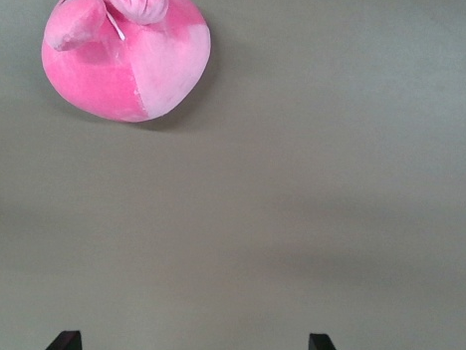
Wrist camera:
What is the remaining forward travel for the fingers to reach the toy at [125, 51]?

Approximately 23.2 cm

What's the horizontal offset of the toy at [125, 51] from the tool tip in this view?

Left: 8.3 cm

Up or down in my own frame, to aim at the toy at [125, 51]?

Up

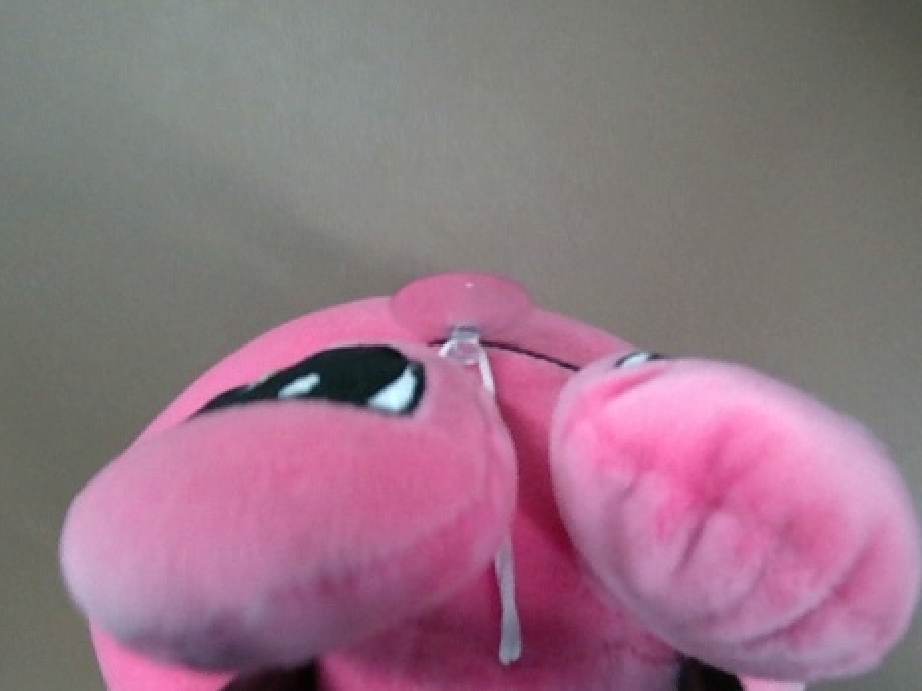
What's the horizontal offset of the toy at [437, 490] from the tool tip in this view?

Left: 1.0 cm

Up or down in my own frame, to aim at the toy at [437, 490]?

Up

